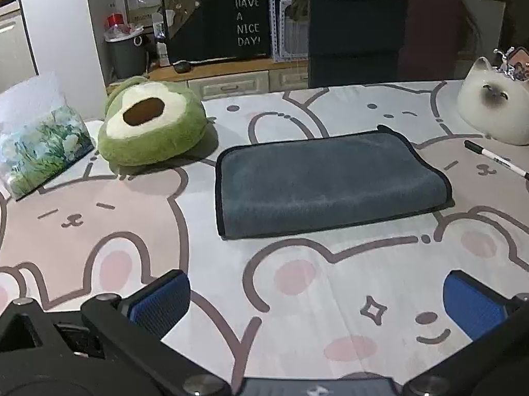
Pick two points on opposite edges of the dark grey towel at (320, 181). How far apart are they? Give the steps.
Actual size ≈ 29.2 cm
Edges: (215, 197), (429, 166)
Apparent size = √((429 - 215)² + (197 - 166)²) = 216 px
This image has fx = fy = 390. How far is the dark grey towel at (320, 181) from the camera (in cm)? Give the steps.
Depth = focal length × actual size / apparent size = 390 × 29.2 / 216 = 52.7 cm
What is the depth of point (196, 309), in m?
0.36
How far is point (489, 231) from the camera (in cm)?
45.3
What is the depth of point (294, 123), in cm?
64.9
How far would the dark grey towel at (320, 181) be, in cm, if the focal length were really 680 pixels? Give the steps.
Depth = focal length × actual size / apparent size = 680 × 29.2 / 216 = 91.9 cm
